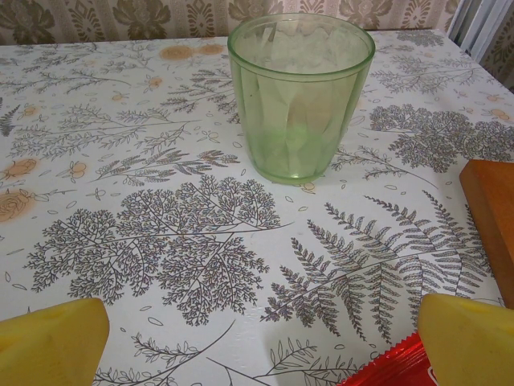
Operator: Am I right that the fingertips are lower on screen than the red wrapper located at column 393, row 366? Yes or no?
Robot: no
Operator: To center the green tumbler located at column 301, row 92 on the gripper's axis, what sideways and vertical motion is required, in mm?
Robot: 21 to the right / 51 up
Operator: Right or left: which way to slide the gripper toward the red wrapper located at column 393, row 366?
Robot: right
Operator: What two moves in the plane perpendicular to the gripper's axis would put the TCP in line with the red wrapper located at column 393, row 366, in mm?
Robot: 56 to the right / 51 down
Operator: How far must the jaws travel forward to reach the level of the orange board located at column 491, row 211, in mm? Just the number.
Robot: 97
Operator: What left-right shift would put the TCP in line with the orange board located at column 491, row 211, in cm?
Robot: 14.2 to the right
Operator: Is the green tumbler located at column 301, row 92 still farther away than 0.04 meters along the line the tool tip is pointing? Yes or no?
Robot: yes
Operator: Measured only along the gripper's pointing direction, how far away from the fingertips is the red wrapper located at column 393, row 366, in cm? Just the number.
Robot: 1.9
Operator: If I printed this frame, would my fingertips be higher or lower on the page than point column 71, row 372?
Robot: higher
